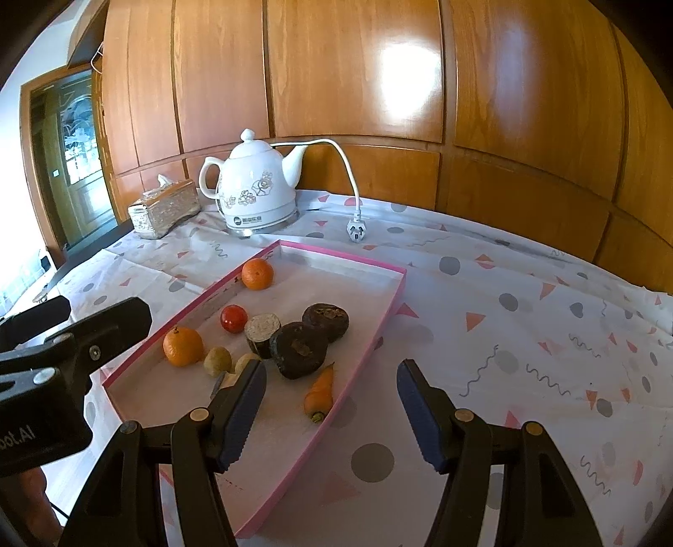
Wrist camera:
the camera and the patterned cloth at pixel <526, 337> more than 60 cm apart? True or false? False
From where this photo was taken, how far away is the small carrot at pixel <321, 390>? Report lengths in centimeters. 18.5 cm
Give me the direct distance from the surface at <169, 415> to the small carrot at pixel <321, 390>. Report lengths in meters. 0.137 m
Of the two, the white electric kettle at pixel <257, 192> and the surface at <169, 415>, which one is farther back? The white electric kettle at pixel <257, 192>
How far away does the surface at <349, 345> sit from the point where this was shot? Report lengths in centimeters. 23.9 cm
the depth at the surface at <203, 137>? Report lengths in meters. 0.582 m
